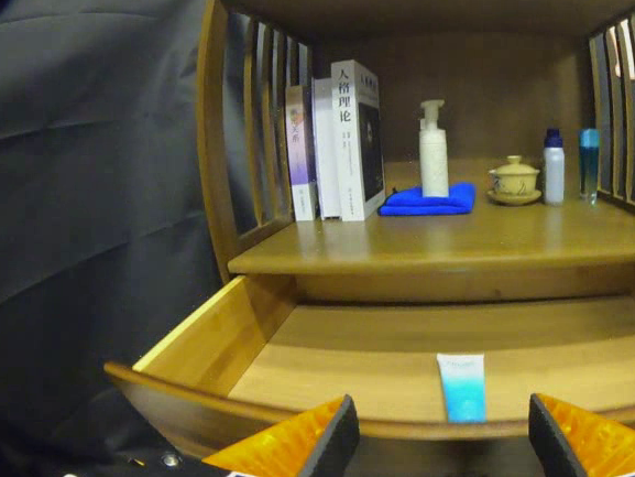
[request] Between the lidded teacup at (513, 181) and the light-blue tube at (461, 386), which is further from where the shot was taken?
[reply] the lidded teacup
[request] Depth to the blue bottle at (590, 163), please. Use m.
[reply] 0.452 m
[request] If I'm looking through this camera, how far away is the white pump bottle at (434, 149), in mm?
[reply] 523 mm
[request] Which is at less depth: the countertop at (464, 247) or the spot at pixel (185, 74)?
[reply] the countertop at (464, 247)
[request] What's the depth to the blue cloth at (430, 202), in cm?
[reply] 50.8 cm
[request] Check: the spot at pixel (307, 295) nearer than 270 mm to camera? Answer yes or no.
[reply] no
